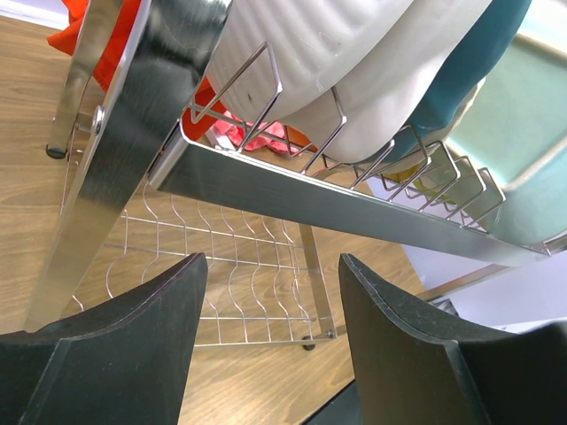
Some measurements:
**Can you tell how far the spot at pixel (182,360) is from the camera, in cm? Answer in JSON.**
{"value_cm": 11.5}

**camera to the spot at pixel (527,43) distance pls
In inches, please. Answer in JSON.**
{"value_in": 8.6}

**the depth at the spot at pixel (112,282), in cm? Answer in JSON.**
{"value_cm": 42.8}

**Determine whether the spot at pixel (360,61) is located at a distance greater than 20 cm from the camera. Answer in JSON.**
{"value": false}

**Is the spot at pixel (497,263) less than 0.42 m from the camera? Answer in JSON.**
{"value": true}

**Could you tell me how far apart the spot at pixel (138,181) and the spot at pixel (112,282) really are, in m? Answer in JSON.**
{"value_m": 0.352}

